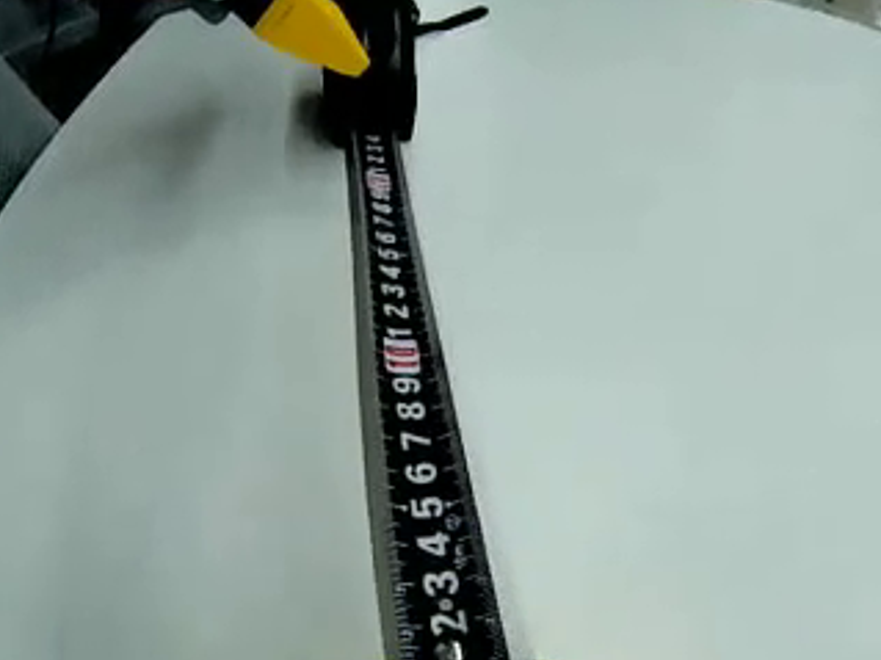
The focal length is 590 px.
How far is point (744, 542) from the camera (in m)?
0.15
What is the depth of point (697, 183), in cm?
25.7
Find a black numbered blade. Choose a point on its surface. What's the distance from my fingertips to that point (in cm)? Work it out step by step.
Where the fingertips would meet: at (488, 649), depth ≈ 12.5 cm
Black numbered blade: at (440, 603), depth ≈ 12.3 cm
Forward = object depth − fingertip depth = 12.3 − 12.5 = -0.2 cm
Right of the fingertips ≈ -1.1 cm
Down from the fingertips ≈ -1.3 cm
Total distance = √(forward² + right² + down²) = √((-0.2)² + (-1.1)² + (-1.3)²) = 1.7 cm
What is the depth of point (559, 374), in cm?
18.3
